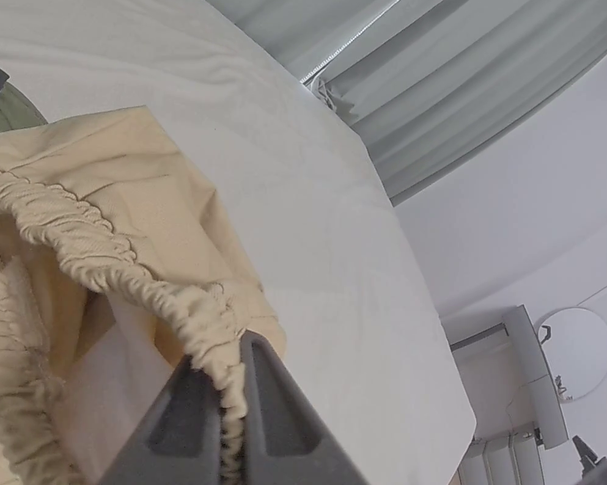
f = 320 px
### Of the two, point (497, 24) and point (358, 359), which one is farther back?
point (497, 24)

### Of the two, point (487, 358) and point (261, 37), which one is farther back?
point (487, 358)

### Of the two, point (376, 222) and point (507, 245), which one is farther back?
point (507, 245)

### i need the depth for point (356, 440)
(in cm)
45.9

